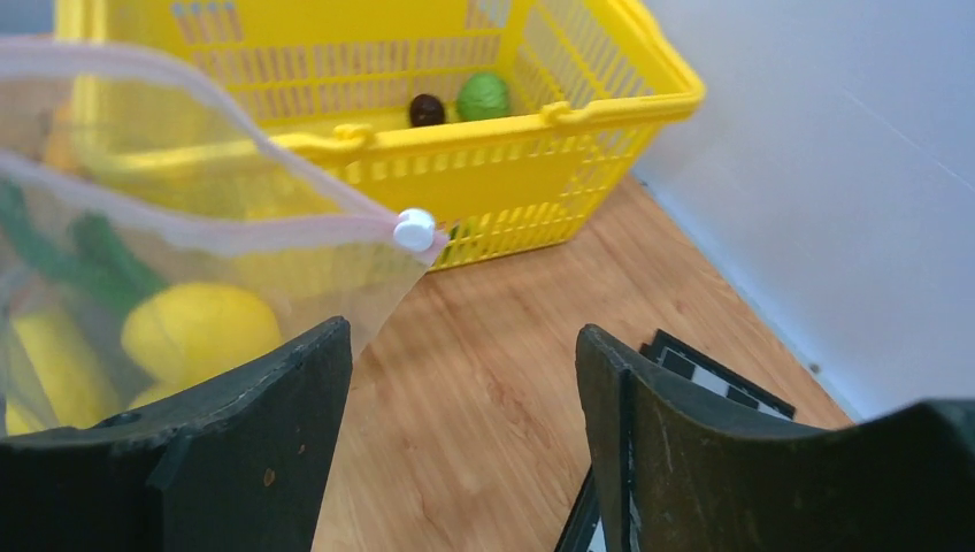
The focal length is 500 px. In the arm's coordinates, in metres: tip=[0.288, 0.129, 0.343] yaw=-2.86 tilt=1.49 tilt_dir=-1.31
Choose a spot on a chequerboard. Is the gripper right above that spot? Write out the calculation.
Chequerboard: at (668, 351)
Where the gripper would land: (390, 512)
Error right in the picture: about 0.263 m
Error up in the picture: about 0.154 m
Picture right, in the arm's axes = (cos(yaw), sin(yaw)) = (cos(-2.86), sin(-2.86)) = (-0.961, -0.278)
Picture up, in the arm's axes = (-sin(yaw), cos(yaw)) = (0.278, -0.961)
Move = error right * picture right + error up * picture up = 0.263 * (-0.961, -0.278) + 0.154 * (0.278, -0.961) = (-0.210, -0.221) m
New position = tip + move = (0.288, 0.129) + (-0.210, -0.221) = (0.078, -0.092) m
Distance to move = sqrt((-0.210)^2 + (-0.221)^2) = 0.305 m
Lined up (within 0.02 m)? 0.305 >= 0.02, so no
